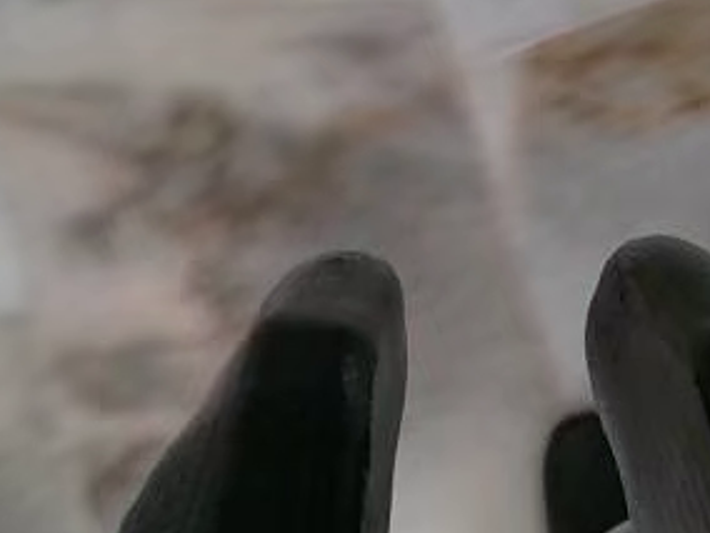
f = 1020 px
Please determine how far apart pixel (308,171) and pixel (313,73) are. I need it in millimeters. The estimated distance from pixel (313,73) to pixel (308,171) is 67 millimeters.
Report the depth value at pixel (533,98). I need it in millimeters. Looking through the camera, pixel (533,98) is about 655 millimeters away.
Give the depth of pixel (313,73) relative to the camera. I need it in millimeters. In camera coordinates, pixel (313,73) has a depth of 681 millimeters.
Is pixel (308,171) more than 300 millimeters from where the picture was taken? Yes.
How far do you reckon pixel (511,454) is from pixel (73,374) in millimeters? The distance from pixel (511,454) to pixel (73,374) is 294 millimeters.
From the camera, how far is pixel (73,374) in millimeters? Relative to the camera, pixel (73,374) sits at a depth of 692 millimeters.
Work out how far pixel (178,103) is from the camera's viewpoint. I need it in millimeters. Looking through the camera, pixel (178,103) is about 702 millimeters away.
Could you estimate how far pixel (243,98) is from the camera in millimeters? From the viewpoint of this photo, pixel (243,98) is 690 millimeters away.
